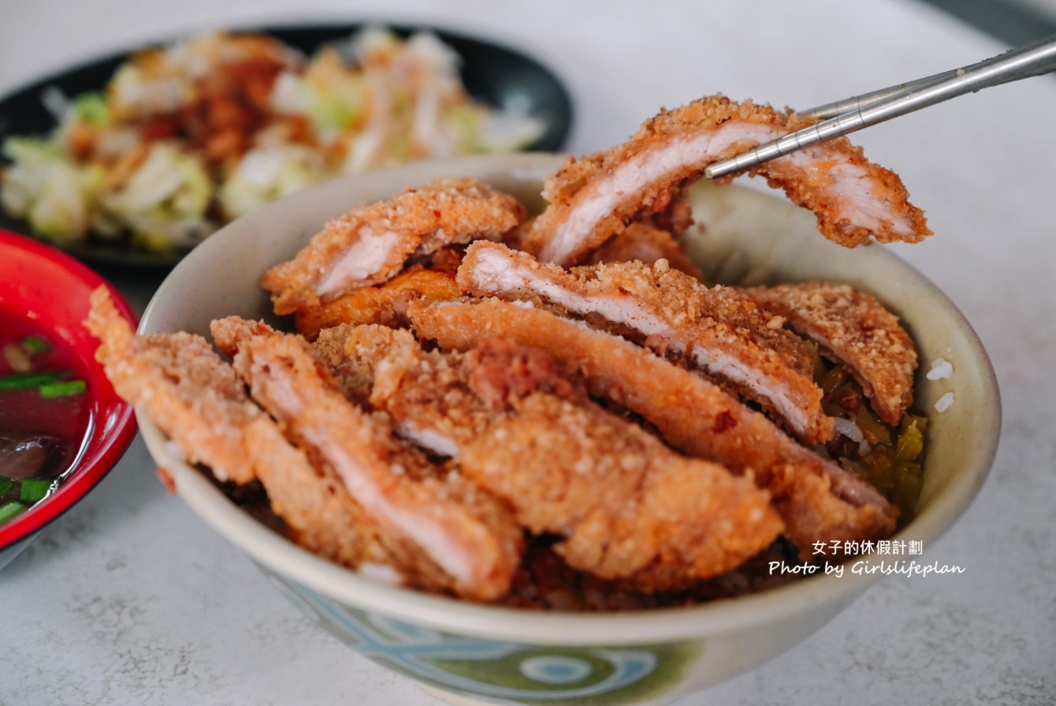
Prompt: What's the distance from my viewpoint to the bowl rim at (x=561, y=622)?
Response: 0.195 m.

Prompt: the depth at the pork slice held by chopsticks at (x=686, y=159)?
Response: 0.273 m.

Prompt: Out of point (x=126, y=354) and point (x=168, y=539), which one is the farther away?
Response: Point (x=168, y=539).

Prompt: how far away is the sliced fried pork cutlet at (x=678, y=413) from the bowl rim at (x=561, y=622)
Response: 0.055 m.

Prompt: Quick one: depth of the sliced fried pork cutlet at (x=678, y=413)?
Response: 0.234 m.

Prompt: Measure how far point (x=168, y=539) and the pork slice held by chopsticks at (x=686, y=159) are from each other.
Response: 0.150 m.

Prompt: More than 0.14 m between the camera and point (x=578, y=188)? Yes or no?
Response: Yes.

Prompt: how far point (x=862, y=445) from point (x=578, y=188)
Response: 0.087 m.

